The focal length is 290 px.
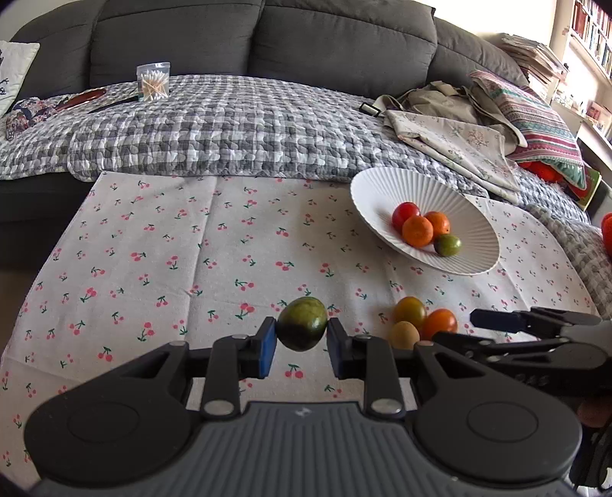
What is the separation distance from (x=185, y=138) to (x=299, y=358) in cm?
33.2

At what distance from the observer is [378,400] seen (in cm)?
6.3

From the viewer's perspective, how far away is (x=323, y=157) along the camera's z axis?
1.312 ft

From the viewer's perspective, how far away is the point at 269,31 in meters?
0.672

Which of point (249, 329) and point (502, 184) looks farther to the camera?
point (502, 184)

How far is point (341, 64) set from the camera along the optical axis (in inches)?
27.77

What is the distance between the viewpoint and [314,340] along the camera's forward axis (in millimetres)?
141

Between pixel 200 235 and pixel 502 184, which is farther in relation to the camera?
pixel 502 184

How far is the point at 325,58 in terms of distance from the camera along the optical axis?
69.7 cm

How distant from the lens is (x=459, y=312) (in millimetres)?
273

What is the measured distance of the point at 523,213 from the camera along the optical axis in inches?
17.32

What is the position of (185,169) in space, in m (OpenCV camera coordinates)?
(-0.163, -0.122, 0.364)

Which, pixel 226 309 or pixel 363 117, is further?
pixel 363 117

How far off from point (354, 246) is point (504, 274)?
0.235m

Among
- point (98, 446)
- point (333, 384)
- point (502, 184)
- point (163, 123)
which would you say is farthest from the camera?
point (502, 184)

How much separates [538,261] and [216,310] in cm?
49.1

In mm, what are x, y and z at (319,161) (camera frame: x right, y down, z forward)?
(25, -138, 397)

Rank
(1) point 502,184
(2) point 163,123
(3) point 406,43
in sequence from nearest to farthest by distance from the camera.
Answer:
(2) point 163,123 → (1) point 502,184 → (3) point 406,43

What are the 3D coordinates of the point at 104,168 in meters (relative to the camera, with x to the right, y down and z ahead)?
(-0.297, -0.133, 0.338)

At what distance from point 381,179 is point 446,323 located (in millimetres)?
232

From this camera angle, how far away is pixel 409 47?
691 mm

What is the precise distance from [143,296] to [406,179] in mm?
381

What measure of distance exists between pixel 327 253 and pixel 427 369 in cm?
23.2
